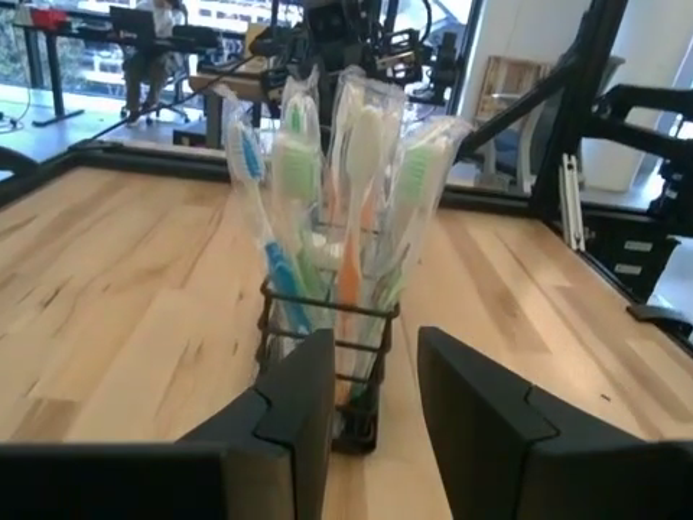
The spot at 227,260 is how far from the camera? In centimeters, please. 49.0
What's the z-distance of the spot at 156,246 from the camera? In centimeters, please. 49.5
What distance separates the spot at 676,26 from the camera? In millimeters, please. 3612
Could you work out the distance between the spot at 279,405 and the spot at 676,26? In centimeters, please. 472.2
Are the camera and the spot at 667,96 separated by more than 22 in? yep
